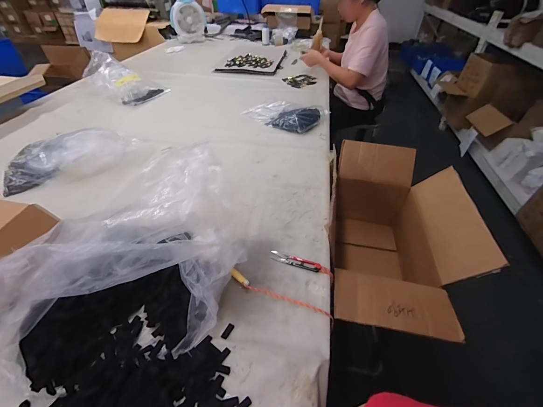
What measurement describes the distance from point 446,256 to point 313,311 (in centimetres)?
39.7

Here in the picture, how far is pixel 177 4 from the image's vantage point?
6.323 ft

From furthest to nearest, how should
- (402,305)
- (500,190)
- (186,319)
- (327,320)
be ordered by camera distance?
(500,190) > (402,305) > (327,320) > (186,319)

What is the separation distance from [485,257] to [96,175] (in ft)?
3.282

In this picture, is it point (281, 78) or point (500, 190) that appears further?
point (500, 190)

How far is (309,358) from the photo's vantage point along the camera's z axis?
15.87 inches

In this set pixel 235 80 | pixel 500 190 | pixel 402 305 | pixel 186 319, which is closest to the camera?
pixel 186 319

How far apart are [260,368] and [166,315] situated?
0.558 ft

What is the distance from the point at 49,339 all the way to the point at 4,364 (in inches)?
1.87

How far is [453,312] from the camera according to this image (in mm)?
529

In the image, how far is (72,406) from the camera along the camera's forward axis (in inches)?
12.86

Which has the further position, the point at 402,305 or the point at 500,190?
the point at 500,190

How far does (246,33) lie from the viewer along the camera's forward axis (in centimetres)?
229.8

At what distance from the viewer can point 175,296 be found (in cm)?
44.1

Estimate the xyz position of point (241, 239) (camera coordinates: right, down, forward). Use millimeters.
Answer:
(-66, 78, 578)

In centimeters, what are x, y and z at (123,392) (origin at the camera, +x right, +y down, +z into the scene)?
(-19.4, 24.7, 34.5)

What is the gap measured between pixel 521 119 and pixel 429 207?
2.079 m

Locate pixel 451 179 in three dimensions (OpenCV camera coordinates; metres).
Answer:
(0.505, -0.067, 0.740)

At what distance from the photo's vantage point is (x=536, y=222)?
1.328m

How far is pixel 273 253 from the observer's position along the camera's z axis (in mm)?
560

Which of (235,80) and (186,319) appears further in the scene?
(235,80)

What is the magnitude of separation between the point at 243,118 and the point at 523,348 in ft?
5.212

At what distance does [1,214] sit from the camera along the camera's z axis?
1.865ft
